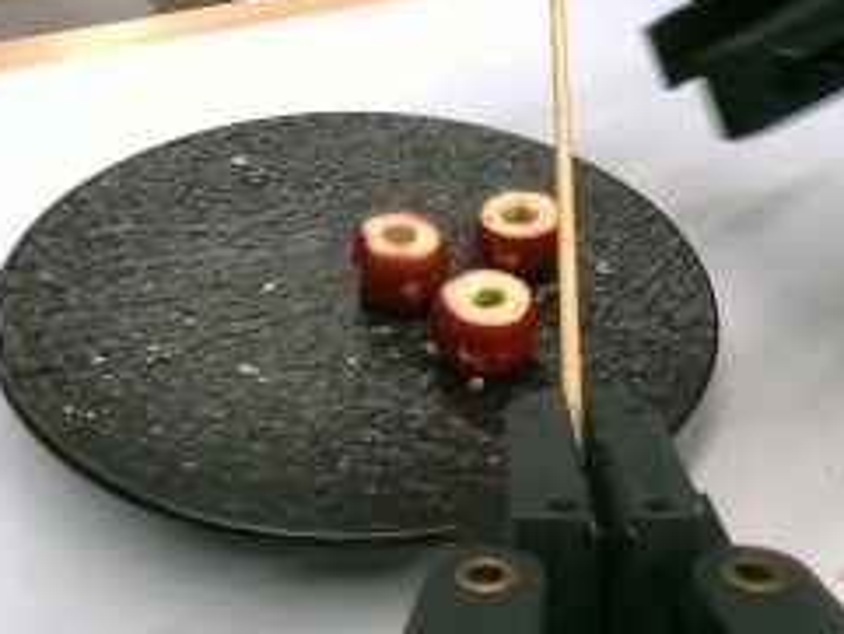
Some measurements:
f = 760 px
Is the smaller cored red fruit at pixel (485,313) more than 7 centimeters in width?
no

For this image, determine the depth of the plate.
around 20.0 centimeters

